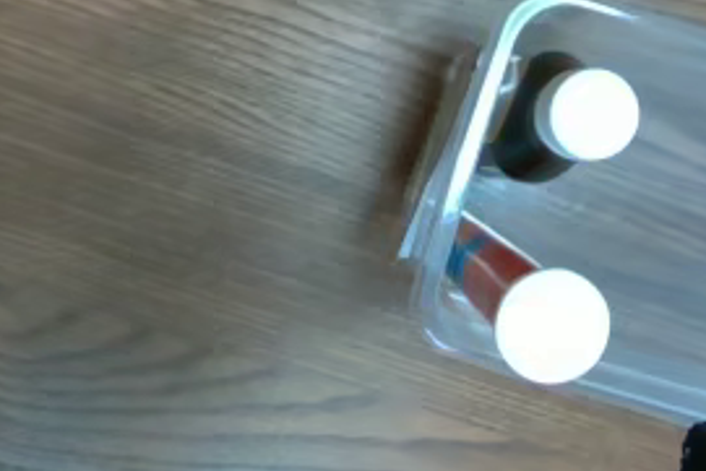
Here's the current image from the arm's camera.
The breadth of the white cap @ column 553, row 310 is about 1.3 in.
